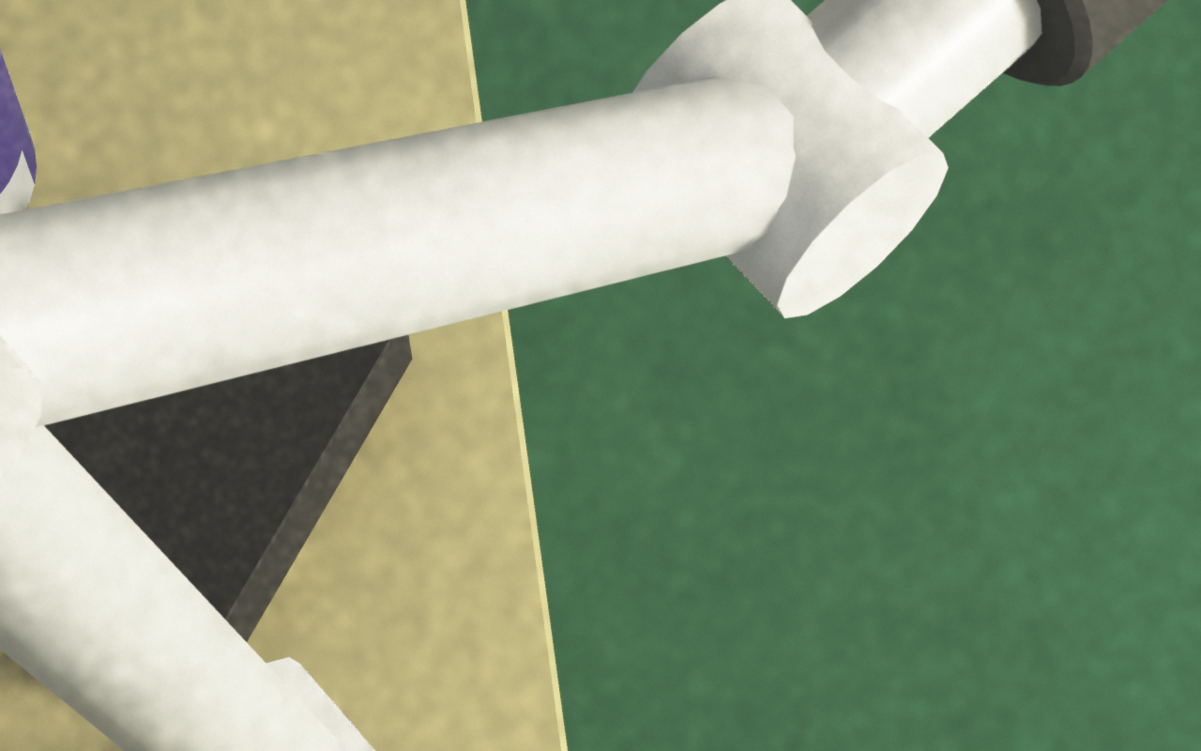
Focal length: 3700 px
From the viewpoint of this photo, the spot at pixel [243, 382] is 47.2 inches away.
From the lens, the spot at pixel [207, 160] is about 50.1 inches away.
The straight-line distance between the spot at pixel [116, 724] and the spot at pixel [207, 160] is 16.3 inches.
Of the two, the spot at pixel [361, 712] and the spot at pixel [116, 724], the one nearest the camera is the spot at pixel [116, 724].
The z-distance from the camera to the spot at pixel [766, 535] is 73.6 inches.
From where the picture was taken, the spot at pixel [221, 460] is about 46.8 inches away.
